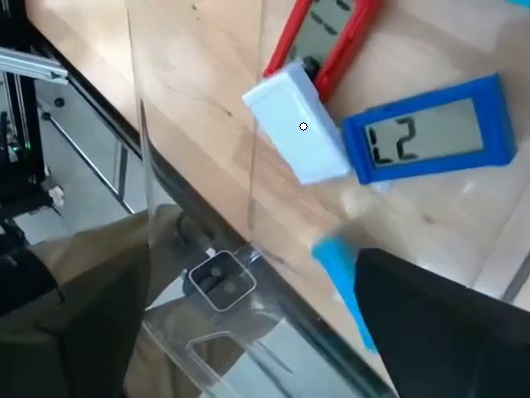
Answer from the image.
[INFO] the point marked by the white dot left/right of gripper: right
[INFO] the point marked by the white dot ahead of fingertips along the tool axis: 8.3 cm
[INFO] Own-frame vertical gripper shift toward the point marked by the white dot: up
